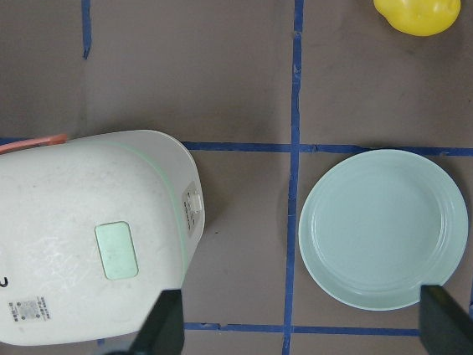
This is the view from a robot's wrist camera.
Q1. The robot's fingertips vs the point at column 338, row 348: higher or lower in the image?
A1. higher

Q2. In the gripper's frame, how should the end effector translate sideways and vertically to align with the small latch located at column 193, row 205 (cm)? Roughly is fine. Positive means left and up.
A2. [+9, -2]

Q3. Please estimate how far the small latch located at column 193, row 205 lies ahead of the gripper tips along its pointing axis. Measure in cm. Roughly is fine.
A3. 24

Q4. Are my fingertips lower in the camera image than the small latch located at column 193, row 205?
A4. yes

